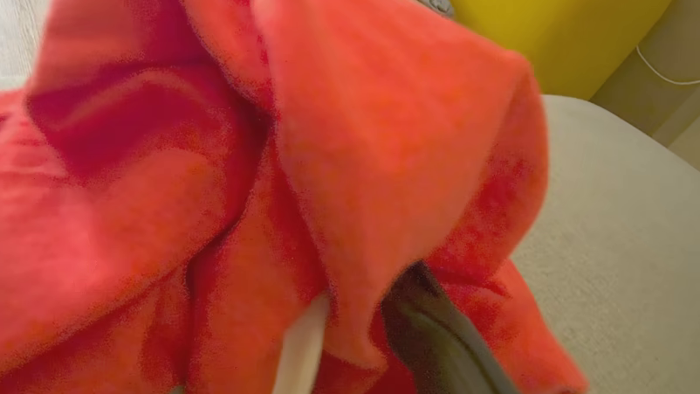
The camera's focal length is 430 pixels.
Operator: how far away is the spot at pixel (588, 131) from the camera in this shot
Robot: It's about 62.0 cm away.
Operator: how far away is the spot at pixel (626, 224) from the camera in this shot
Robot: It's about 44.8 cm away.
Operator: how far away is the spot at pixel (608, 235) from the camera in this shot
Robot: It's about 41.8 cm away.
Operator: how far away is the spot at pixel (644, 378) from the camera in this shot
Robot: It's about 29.7 cm away.
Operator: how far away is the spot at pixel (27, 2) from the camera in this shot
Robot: It's about 95.2 cm away.
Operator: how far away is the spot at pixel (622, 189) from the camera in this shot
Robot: It's about 51.1 cm away.
